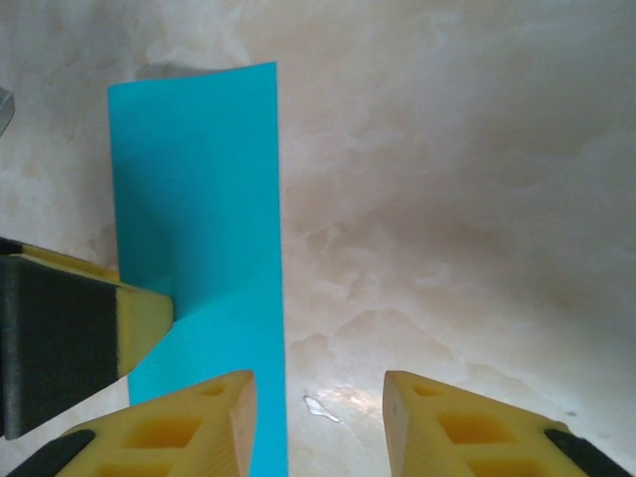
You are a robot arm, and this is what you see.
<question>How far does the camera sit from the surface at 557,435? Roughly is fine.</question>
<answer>It's roughly 62 mm from the lens.</answer>
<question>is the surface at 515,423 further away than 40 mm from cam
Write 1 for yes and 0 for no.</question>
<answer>1</answer>
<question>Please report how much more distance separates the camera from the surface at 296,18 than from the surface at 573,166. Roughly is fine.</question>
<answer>It's 43 mm farther away.</answer>
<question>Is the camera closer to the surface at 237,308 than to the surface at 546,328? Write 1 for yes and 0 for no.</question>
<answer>0</answer>
